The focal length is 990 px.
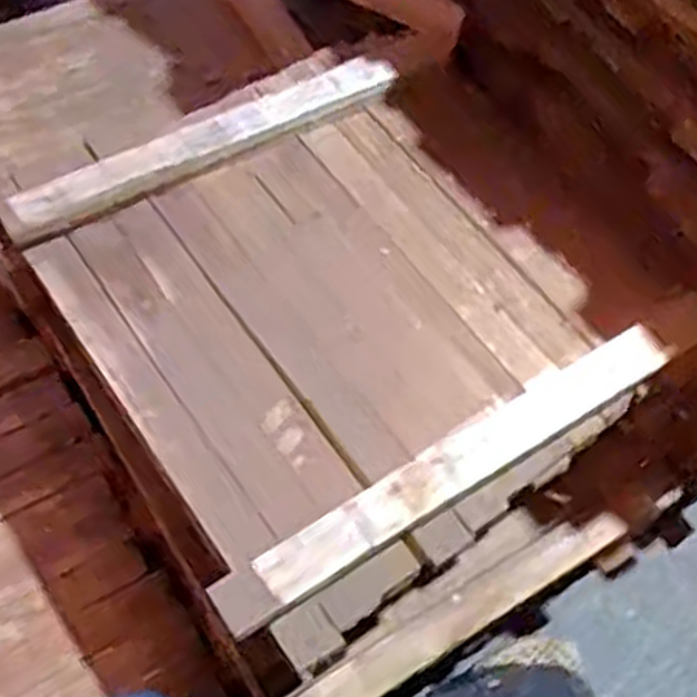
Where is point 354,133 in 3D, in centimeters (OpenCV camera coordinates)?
(0.6, -21.6, 98.6)

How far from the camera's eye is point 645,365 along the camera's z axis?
2.773ft

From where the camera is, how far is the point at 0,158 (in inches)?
48.78

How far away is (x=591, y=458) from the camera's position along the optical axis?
97.4 cm

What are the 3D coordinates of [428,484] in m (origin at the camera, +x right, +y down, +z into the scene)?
(0.063, 0.106, 0.781)

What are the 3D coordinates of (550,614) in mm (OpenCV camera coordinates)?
(238, 312, 1173)

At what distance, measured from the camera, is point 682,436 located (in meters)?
0.965

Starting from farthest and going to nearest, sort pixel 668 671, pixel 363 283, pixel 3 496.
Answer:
1. pixel 668 671
2. pixel 3 496
3. pixel 363 283

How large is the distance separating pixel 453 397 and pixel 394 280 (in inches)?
4.87

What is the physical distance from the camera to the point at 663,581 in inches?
47.17

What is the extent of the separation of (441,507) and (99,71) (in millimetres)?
857

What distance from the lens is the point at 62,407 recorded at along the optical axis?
105.0 centimetres

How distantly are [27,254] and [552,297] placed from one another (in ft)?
1.605

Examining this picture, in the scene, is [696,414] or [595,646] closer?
[696,414]

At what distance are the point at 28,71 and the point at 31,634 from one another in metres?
0.754

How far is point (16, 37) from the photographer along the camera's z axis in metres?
1.328

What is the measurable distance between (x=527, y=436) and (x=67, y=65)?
34.43 inches

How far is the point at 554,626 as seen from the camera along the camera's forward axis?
3.830 ft

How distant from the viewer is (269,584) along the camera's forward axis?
73.3cm

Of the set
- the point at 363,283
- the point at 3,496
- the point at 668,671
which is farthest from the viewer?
the point at 668,671

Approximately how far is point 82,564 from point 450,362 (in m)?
0.417

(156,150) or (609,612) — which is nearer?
(156,150)

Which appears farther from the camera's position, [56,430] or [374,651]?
[56,430]
